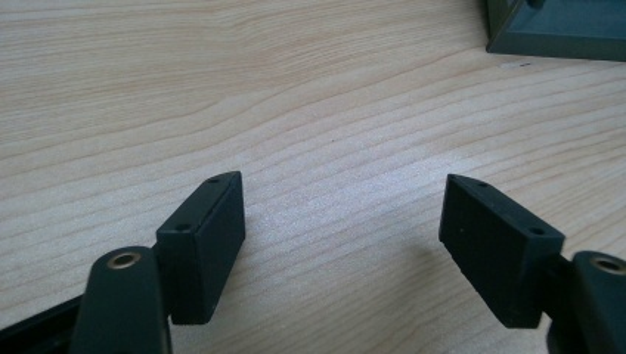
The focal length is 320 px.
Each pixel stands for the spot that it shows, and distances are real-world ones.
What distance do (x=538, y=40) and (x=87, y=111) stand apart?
216mm

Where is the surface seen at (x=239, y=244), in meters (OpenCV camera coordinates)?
(-0.022, 0.020, 0.096)

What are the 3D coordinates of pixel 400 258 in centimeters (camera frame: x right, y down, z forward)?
(3.1, 2.9, 11.2)

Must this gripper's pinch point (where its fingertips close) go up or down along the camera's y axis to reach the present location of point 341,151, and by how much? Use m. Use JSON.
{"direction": "up", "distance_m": 0.018}

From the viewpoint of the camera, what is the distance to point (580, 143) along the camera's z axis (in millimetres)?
145

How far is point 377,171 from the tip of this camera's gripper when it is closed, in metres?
0.024

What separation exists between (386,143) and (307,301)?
0.071 m

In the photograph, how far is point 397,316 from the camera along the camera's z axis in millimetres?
103

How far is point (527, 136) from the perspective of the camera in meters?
0.144

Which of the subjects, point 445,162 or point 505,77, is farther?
point 505,77

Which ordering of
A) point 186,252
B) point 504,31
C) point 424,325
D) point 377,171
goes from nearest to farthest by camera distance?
point 186,252
point 424,325
point 377,171
point 504,31

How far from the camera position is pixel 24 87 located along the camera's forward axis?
0.443 ft

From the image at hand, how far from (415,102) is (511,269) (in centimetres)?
10.0

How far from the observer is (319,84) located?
5.89 inches

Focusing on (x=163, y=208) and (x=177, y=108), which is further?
(x=177, y=108)

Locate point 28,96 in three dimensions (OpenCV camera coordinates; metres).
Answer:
(-0.119, -0.034, 0.133)

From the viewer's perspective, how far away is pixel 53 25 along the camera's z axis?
155 mm

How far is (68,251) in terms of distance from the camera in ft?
0.341

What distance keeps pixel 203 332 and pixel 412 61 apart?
0.151 meters

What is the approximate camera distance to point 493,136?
14.3 centimetres

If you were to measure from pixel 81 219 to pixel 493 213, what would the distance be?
0.126m

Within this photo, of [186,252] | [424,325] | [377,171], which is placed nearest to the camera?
[186,252]

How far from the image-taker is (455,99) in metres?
0.152

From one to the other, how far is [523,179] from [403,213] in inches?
2.20

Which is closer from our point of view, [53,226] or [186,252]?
[186,252]

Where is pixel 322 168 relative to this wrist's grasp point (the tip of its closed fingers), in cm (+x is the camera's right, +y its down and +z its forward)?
(-0.6, -1.1, 1.4)

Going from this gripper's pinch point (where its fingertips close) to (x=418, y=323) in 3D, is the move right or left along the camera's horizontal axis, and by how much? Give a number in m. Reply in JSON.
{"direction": "right", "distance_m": 0.024}
